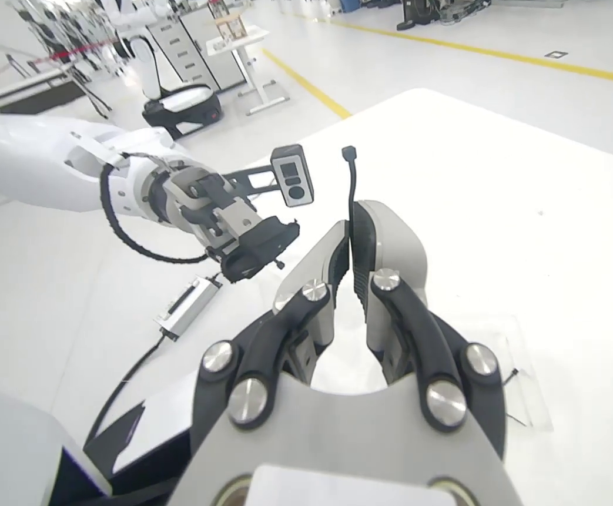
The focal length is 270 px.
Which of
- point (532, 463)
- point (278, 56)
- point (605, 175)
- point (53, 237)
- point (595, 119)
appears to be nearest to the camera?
point (532, 463)

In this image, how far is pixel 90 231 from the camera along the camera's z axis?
2.191 metres

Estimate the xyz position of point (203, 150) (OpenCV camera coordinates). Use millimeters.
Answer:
(-927, -964, 2487)

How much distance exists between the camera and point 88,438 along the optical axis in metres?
1.198

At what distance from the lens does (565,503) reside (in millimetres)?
200

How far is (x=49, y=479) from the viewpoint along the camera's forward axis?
305 millimetres

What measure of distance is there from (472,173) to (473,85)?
2024 millimetres

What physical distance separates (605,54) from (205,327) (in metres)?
3.071

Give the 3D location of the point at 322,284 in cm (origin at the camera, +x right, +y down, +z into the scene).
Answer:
(0.6, 1.0, 9.0)

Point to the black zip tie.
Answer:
[354,184]

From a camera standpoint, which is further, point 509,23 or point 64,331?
point 509,23

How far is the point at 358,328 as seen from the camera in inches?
13.41

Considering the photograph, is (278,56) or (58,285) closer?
(58,285)

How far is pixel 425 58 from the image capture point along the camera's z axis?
2.207m

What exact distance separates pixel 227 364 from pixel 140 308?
164.2 centimetres

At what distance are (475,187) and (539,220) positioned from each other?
0.106 m

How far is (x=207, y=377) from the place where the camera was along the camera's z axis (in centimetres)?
7.5

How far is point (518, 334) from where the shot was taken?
10.38 inches
